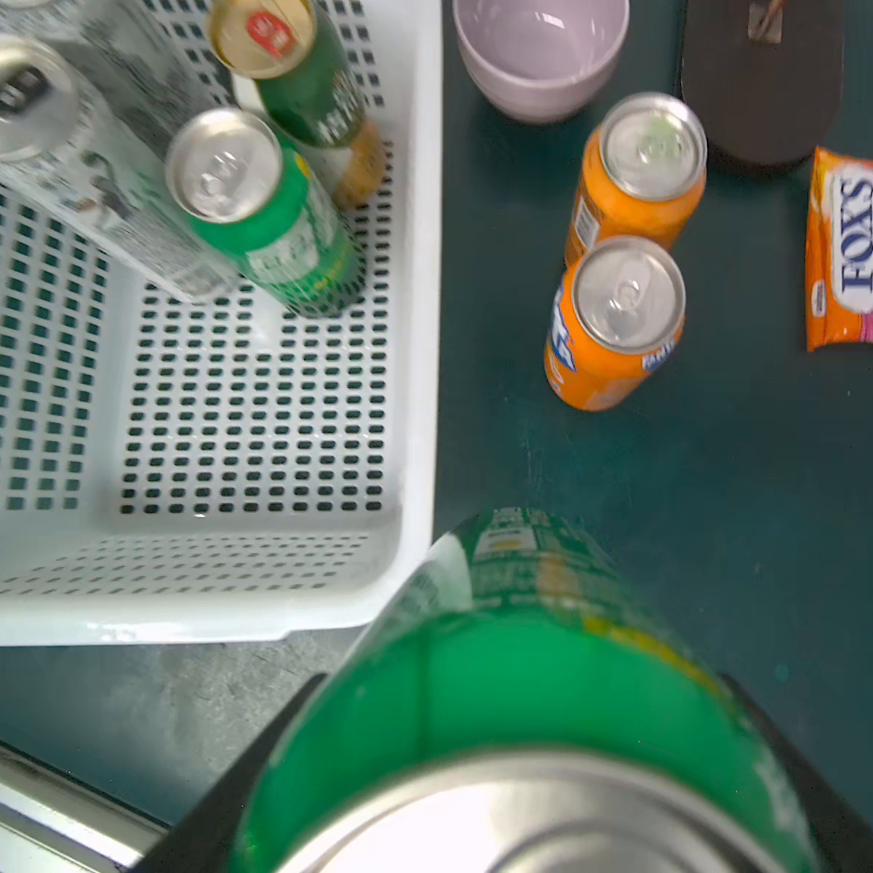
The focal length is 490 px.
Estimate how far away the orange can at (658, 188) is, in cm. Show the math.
Actual size ≈ 6.4 cm
Edge pixels: (581, 174), (701, 197)
Apparent size = √((701 - 581)² + (197 - 174)²) = 122 px
Depth = focal length · actual size / apparent size = 490 · 6.4 / 122 = 25.7 cm
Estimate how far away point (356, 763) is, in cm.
5.1
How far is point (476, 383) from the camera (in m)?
0.351
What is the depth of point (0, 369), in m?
0.274
